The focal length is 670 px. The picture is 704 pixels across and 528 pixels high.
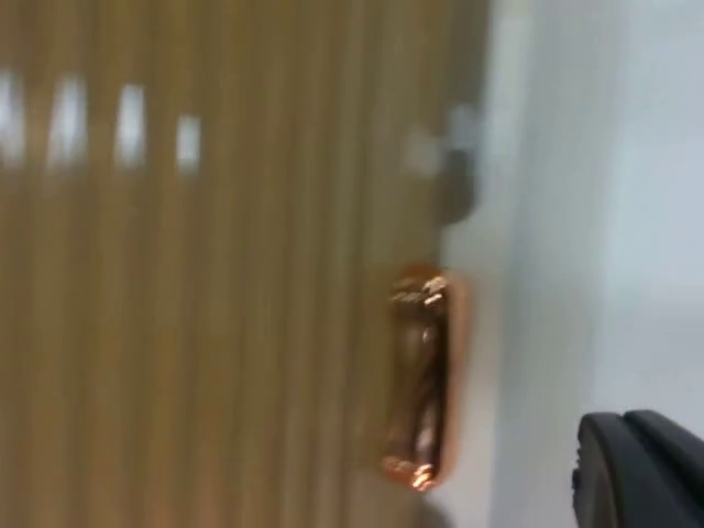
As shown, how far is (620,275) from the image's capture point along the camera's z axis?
0.258 m

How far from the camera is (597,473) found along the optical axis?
0.105 m

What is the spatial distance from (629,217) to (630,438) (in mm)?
168

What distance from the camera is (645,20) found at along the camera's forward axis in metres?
0.248

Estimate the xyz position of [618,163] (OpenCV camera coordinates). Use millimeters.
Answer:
(101, -43, 262)

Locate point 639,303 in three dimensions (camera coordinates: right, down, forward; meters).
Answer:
(0.106, 0.010, 0.254)

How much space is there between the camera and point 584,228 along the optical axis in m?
0.271

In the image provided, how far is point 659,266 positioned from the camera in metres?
0.249

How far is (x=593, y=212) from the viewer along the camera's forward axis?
10.56 inches

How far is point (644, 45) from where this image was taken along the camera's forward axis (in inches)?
9.80

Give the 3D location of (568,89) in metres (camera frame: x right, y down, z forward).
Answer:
(0.085, -0.075, 0.273)

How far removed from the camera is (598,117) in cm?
26.6

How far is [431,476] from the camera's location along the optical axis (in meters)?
0.310
